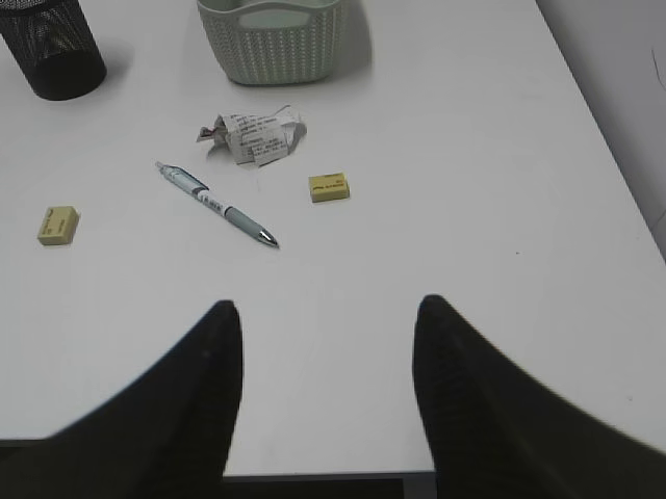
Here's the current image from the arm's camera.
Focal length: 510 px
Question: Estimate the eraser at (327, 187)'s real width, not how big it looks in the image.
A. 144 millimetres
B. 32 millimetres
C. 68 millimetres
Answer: B. 32 millimetres

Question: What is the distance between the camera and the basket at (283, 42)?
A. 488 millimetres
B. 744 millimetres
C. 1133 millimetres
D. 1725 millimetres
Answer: A. 488 millimetres

